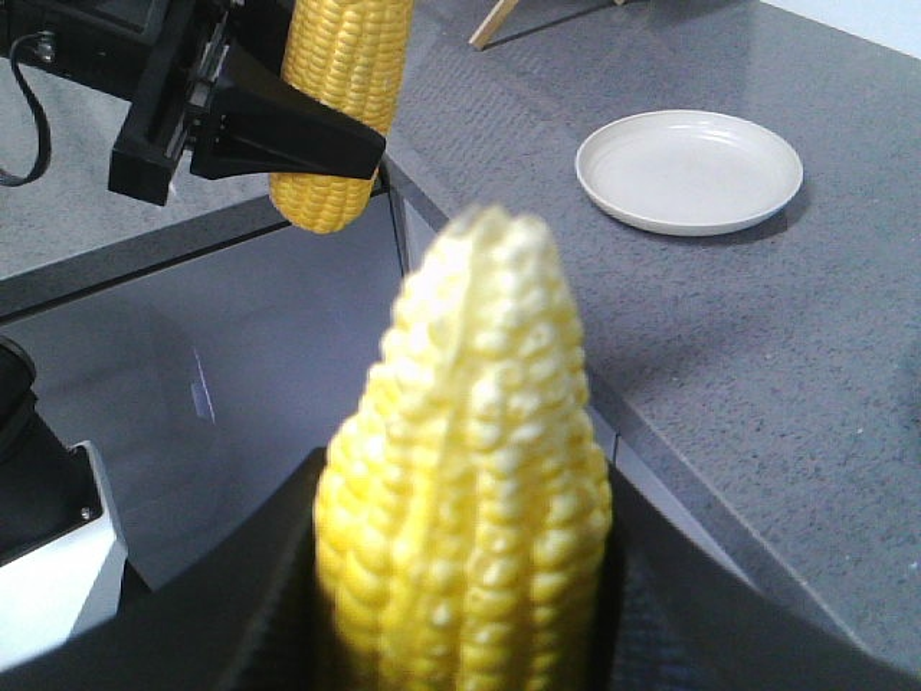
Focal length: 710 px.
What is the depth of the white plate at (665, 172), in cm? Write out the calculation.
Physical size ~ 20.6 cm
Endpoints: (577, 172), (802, 172)
Size in pixels = 802 - 577 = 225 px
Distance = focal length * physical size / size in pixels = 710 * 20.6 / 225 = 65.0 cm
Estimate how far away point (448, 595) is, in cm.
8.0
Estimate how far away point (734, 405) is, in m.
0.507
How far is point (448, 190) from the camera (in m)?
0.749
